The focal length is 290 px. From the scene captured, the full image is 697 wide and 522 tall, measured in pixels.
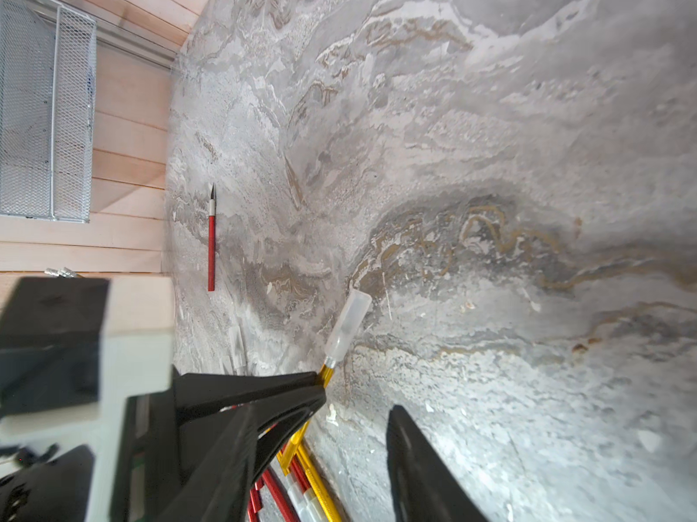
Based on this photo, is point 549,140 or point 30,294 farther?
point 549,140

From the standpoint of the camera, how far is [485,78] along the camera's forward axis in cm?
14.0

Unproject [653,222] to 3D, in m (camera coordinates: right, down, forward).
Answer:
(0.097, -0.012, 0.103)

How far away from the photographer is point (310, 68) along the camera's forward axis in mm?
237

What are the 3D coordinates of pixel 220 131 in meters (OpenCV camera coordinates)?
(-0.177, -0.166, 0.384)

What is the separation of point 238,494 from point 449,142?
0.512 ft

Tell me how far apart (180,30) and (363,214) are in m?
0.598

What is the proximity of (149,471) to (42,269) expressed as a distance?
0.658m

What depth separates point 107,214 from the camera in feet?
1.880

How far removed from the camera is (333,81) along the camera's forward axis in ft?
0.707

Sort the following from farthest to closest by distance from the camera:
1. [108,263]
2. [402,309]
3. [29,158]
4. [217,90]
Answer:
1. [108,263]
2. [29,158]
3. [217,90]
4. [402,309]

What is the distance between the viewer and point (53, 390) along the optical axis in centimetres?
7.9

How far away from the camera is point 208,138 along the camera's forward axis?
0.416 metres

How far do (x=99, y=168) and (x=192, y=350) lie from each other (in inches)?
16.49

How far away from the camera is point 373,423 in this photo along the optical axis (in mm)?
185

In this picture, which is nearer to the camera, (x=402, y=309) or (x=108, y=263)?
(x=402, y=309)

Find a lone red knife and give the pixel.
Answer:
(211,243)

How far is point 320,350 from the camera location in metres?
0.222
